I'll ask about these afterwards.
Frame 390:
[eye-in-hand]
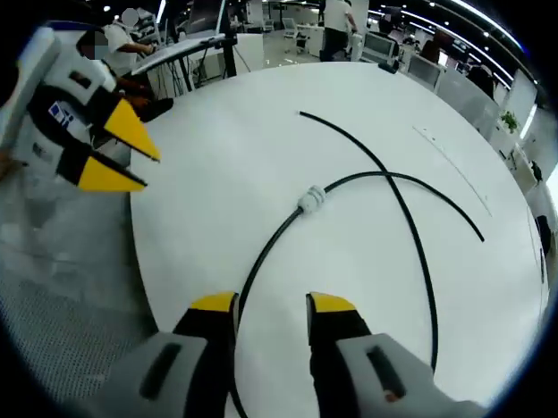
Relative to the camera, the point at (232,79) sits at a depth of 44.3cm.
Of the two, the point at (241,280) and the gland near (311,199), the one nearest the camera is the point at (241,280).
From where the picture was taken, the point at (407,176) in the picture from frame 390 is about 23.2cm away.
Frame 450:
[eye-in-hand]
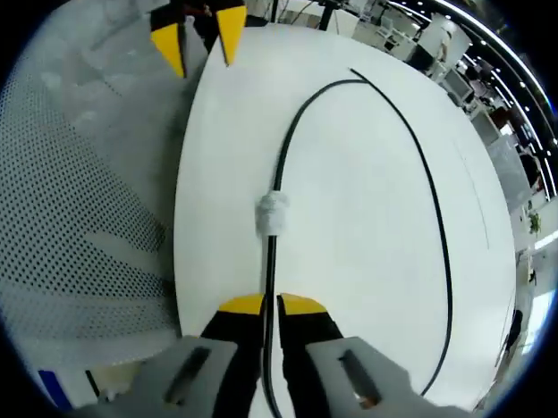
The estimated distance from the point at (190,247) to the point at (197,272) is 2.0cm.
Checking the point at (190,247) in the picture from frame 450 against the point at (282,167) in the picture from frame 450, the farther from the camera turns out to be the point at (282,167) in the picture from frame 450.
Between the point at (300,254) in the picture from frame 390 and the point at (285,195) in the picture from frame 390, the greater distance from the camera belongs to the point at (285,195) in the picture from frame 390.
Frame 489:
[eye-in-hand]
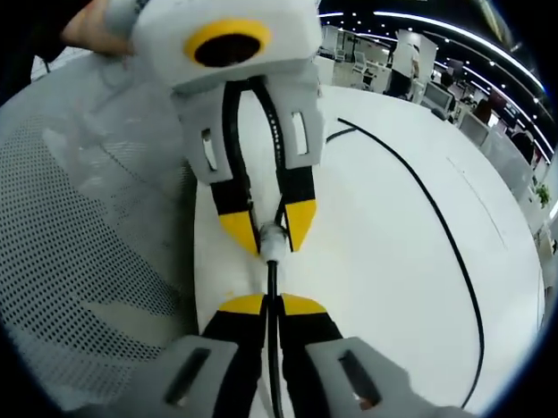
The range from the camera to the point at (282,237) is 13.5cm.
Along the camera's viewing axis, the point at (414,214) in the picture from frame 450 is 18.2cm out.
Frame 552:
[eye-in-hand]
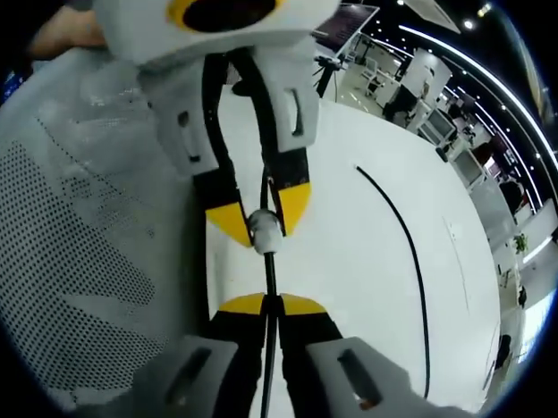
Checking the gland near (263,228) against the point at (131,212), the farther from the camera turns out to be the point at (131,212).
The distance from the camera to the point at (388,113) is 280.6cm.
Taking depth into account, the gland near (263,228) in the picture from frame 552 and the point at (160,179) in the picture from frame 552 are 19.4cm apart.
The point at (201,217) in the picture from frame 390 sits 20.8cm from the camera.
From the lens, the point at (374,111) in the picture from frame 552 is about 286.0cm away.
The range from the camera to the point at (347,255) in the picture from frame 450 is 15.2cm.
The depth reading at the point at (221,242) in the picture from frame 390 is 19.2cm.
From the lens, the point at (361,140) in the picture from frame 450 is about 20.0cm away.
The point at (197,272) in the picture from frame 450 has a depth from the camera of 12.7cm.
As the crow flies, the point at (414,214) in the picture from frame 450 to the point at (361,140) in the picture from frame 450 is 10.9cm.
